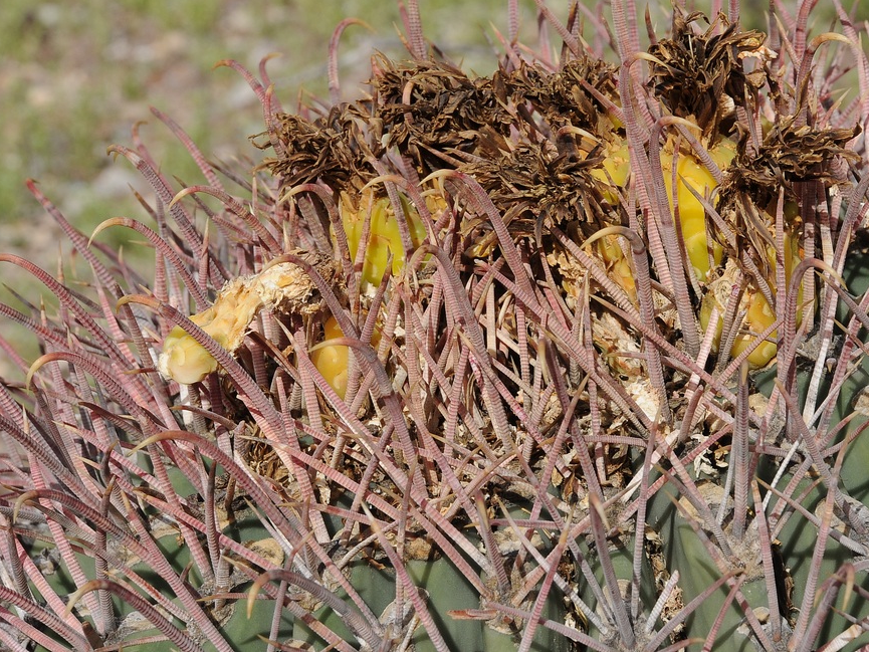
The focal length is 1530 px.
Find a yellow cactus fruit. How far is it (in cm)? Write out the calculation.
Position in the image: (231, 319)
Edge pixels: (160, 373), (301, 268)
Span in the image = sqrt((301 - 160)^2 + (373 - 268)^2) = 176 px
Real span ≈ 4.1 cm
Distance from the camera = focal length * real span / span in the image = 1530 * 4.1 / 176 = 35.6 cm
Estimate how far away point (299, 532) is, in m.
0.347
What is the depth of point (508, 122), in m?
0.374
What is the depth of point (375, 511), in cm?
35.9
